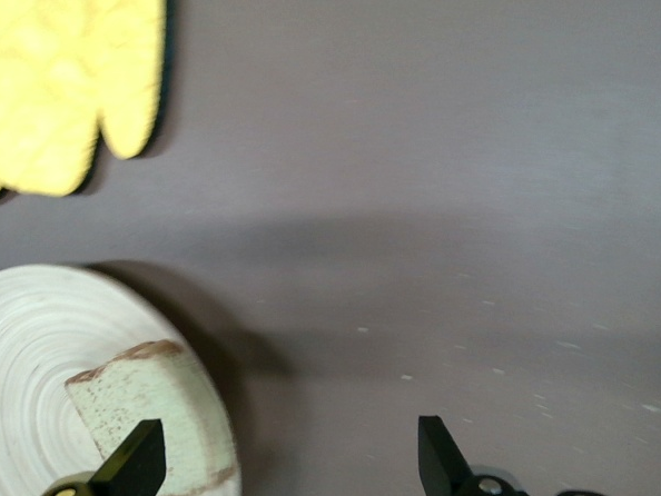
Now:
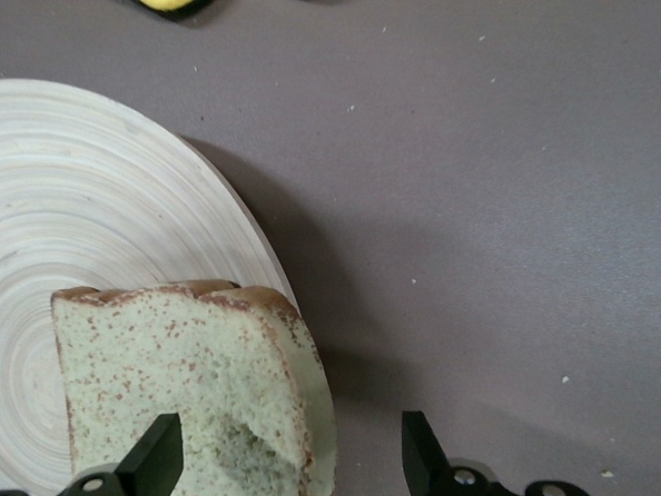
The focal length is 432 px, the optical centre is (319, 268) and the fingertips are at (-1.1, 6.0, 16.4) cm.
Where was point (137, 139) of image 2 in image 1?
[73, 282]
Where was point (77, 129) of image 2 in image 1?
[42, 286]
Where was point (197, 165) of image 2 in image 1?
[108, 285]
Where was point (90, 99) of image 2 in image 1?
[41, 269]
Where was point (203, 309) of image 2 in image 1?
[135, 363]
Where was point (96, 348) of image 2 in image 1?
[98, 405]
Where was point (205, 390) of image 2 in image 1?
[151, 407]
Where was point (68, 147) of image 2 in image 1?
[42, 296]
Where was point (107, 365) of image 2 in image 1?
[106, 412]
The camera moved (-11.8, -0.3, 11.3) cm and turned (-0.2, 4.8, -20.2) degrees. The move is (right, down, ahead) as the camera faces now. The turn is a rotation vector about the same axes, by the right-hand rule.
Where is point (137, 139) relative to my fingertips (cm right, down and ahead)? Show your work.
Same point in image 1: (73, 282)
Lens distortion: small
Corrected for the turn = (73, 282) rotated by (0.2, -4.8, 20.2) degrees = (35, 184)
Parallax in x = 35 − 137 = -102 px
Pixels from centre = 35 − 319 = -284 px
Depth = (focal length × move right − pixels from centre × move ahead) / parallax = (432 × (-11.8) − (-284) × 11.3) / (-102) = (-5097.6 − (-3209.2)) / (-102) = -1888.4 / (-102) = 18.5 cm
Right of the camera = (x − centre x) × depth / focal length = (137 − 319) × 18.5 / 432 = -7.8 cm
Down from the camera = (y − centre y) × depth / focal length = (139 − 268) × 18.5 / 432 = -5.5 cm
From the fingertips = (right, down, depth) − fingertips = (-7.8, -5.5, 18.5) − (-1.1, 6.0, 16.4) = (-6.7, -11.5, 2.1) cm
Between the fingers? no
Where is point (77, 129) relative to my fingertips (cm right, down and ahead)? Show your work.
Same point in image 1: (42, 286)
Lens distortion: small
Corrected for the turn = (42, 286) rotated by (0.2, -4.8, 20.2) degrees = (1, 176)
Parallax in x = 1 − 77 = -76 px
Pixels from centre = 1 − 319 = -318 px
Depth = (focal length × move right − pixels from centre × move ahead) / parallax = (432 × (-11.8) − (-318) × 11.3) / (-76) = (-5097.6 − (-3593.4)) / (-76) = -1504.2 / (-76) = 19.8 cm
Right of the camera ≈ -11.2 cm
Down from the camera ≈ -6.5 cm
From the fingertips = (right, down, depth) − fingertips = (-11.2, -6.5, 19.8) − (-1.1, 6.0, 16.4) = (-10.1, -12.5, 3.4) cm
Between the fingers? no
